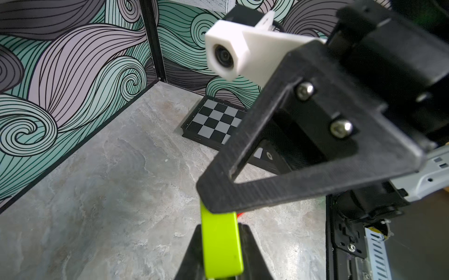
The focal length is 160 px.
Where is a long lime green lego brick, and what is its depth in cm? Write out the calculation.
Location: (222, 249)
Endpoints: (202, 241), (239, 236)
Apparent span = √((239 - 202)² + (241 - 236)²) = 37 px
Physical span ≈ 1.5 cm
Distance from the camera = focal length × physical span / apparent span = 160 × 1.5 / 37 = 6.5 cm
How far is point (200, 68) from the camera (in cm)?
65.6
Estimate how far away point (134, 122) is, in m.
0.543
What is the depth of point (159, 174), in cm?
43.8
